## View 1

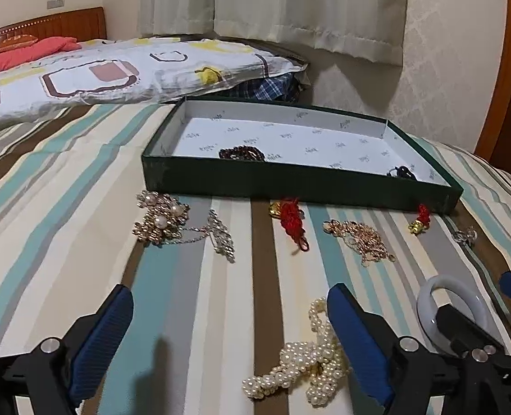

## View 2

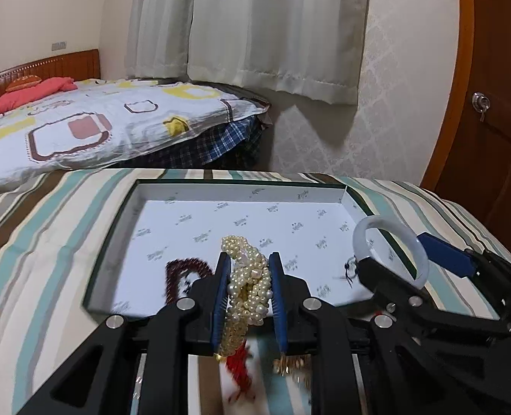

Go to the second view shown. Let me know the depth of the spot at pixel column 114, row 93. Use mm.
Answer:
886 mm
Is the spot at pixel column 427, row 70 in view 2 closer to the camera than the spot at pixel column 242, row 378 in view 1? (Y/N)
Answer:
N
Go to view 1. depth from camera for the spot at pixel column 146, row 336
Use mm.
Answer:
127 mm
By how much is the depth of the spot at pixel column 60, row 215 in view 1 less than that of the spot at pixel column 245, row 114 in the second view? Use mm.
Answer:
682 mm
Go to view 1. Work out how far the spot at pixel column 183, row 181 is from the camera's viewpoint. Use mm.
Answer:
225 mm
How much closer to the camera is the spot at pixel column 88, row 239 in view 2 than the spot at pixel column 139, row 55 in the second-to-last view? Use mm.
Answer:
505 mm
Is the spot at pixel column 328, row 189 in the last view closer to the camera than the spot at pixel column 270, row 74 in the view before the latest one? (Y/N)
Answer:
Y
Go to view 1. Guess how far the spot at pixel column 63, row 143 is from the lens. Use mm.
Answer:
298 mm
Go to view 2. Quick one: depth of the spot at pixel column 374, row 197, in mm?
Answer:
406 mm
